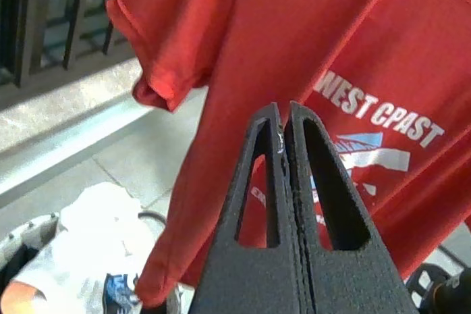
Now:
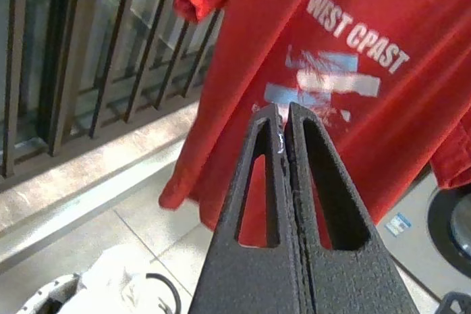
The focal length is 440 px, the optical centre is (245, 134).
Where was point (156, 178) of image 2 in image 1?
[141, 124]
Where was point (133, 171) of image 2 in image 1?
[116, 113]
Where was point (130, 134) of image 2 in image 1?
[110, 70]
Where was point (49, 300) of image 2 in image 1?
[23, 247]
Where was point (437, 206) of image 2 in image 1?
hidden
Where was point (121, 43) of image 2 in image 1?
out of view
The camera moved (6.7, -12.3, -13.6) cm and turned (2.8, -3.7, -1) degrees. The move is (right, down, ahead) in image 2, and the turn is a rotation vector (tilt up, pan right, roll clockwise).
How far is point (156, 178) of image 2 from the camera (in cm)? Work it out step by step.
Match in image 1: (141, 124)
Lens distortion: small
With the camera's turn undone = (141, 124) rotated by (-2.8, 3.7, 1) degrees = (171, 144)
Parallax in y = 144 − 178 = -34 px
Pixels from centre = 144 − 134 = 10 px
Depth = (focal length × move down − pixels from centre × move ahead) / parallax = (440 × (-12.3) − 10 × (-13.6)) / (-34) = (-5412 − (-136)) / (-34) = -5276 / (-34) = 155.2 cm
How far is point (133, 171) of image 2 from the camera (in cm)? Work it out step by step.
Match in image 1: (116, 113)
Lens distortion: small
With the camera's turn undone = (116, 113) rotated by (-2.8, 3.7, 1) degrees = (147, 133)
Parallax in y = 133 − 171 = -38 px
Pixels from centre = 133 − 134 = -1 px
Depth = (focal length × move down − pixels from centre × move ahead) / parallax = (440 × (-12.3) − (-1) × (-13.6)) / (-38) = (-5412 − 13.6) / (-38) = -5425.6 / (-38) = 142.8 cm
